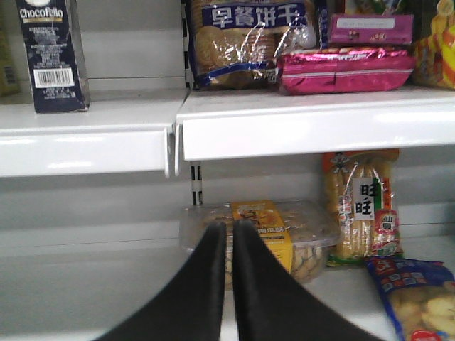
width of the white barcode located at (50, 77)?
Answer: 1.5 cm
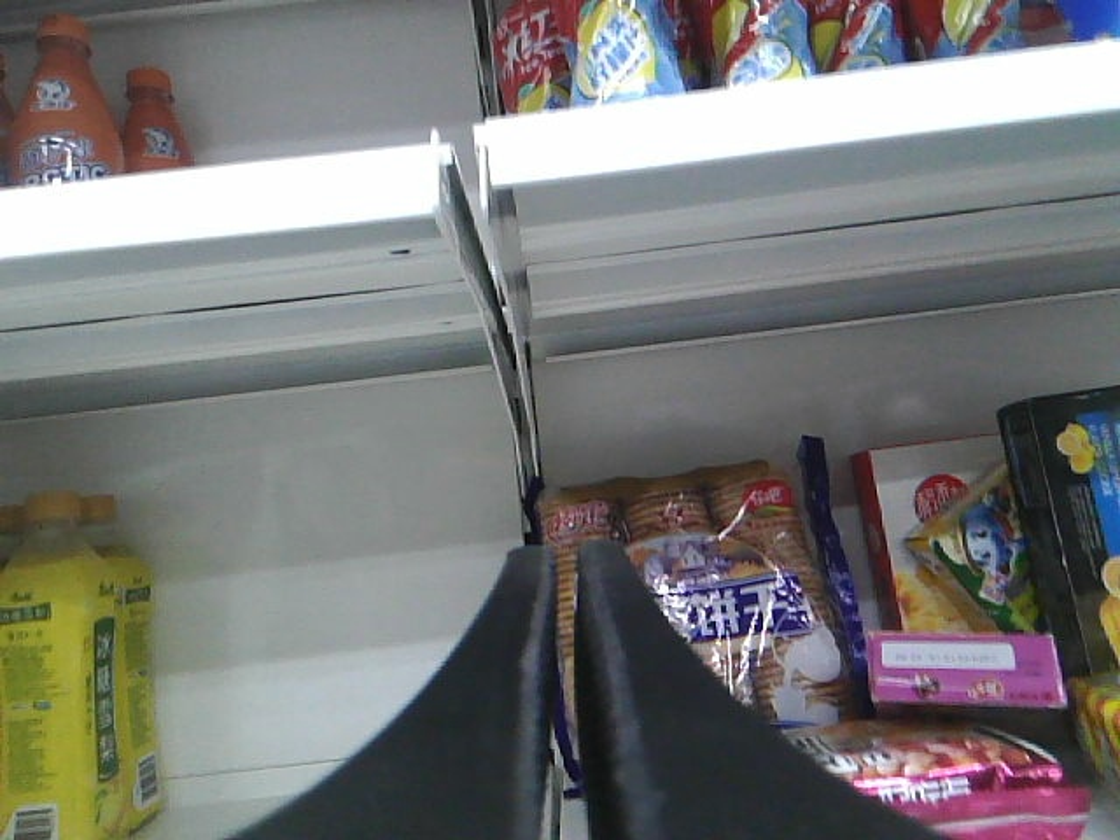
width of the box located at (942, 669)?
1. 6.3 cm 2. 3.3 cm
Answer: 2
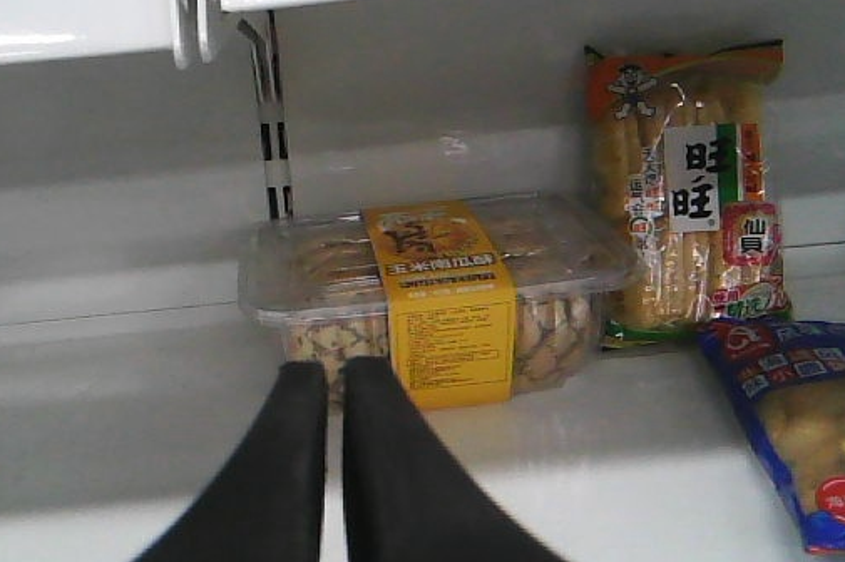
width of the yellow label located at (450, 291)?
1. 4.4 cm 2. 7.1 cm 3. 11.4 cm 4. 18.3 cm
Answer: 2
